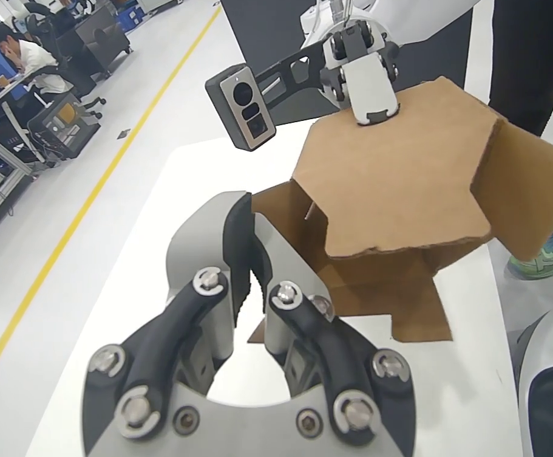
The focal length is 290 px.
Work out how far the surface at (386, 202) is from the camera's viewpoint. -> About 0.10 meters from the camera.
Work out how far the surface at (187, 101) is from the camera's viewpoint. -> About 2.31 meters from the camera.
Work out how far the surface at (138, 76) is from the camera's viewpoint. -> About 3.13 meters from the camera.
Work out how far the surface at (119, 225) is from the camera's viewpoint. -> About 1.65 meters from the camera.
Work out how far the surface at (215, 302) is from the camera's viewpoint. -> About 0.08 meters from the camera.
Work out how far the surface at (155, 147) is from the camera's viewpoint. -> About 2.04 meters from the camera.
